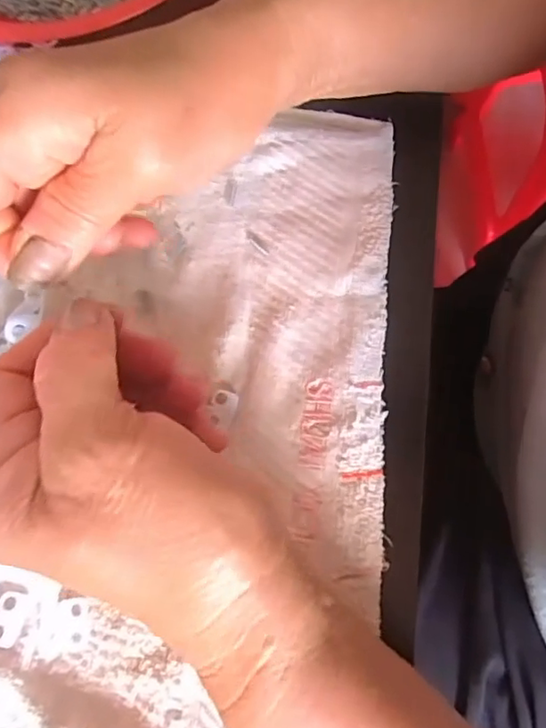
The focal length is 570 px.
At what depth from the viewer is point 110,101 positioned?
16.0cm

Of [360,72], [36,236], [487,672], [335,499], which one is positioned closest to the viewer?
[36,236]

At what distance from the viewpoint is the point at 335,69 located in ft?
0.685

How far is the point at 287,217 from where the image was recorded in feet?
0.886

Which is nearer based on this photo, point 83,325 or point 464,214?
point 83,325

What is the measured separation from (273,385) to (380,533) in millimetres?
76

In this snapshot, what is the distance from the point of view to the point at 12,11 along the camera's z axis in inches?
12.50

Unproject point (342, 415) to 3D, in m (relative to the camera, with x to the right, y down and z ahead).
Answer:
(0.031, 0.020, 0.246)

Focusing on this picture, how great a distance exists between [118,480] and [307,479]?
0.101 meters

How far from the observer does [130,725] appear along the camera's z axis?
246 mm

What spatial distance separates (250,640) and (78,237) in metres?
0.135

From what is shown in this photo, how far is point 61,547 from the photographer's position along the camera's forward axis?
167mm

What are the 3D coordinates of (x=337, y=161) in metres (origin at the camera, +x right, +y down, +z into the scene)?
(0.033, -0.103, 0.270)

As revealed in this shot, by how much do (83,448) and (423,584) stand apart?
26.5 centimetres

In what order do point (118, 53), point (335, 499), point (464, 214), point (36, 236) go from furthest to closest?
1. point (464, 214)
2. point (335, 499)
3. point (36, 236)
4. point (118, 53)

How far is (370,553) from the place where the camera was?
0.239 m

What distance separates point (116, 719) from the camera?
24.8cm

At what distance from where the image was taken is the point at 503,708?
1.152 ft

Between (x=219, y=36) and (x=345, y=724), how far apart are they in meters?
0.211

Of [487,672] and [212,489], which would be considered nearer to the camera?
[212,489]

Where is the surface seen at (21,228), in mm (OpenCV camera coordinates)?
(-82, -47, 192)

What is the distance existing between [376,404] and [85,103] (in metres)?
0.161
